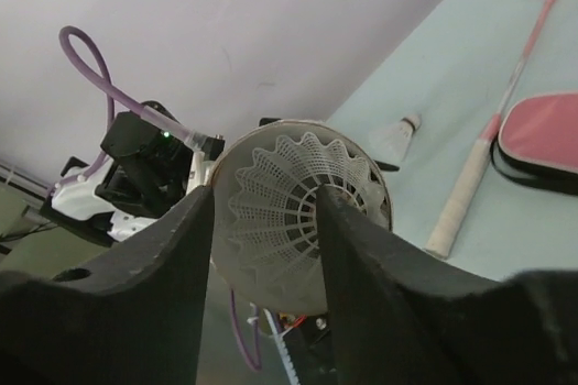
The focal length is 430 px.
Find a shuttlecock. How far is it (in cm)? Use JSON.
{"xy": [391, 140], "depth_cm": 67.8}
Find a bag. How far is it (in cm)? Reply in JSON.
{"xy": [555, 142], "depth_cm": 48.8}
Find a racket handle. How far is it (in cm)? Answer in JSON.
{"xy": [440, 242], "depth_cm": 51.6}
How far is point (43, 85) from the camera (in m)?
0.714
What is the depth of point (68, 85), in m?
0.726
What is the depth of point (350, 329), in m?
0.083
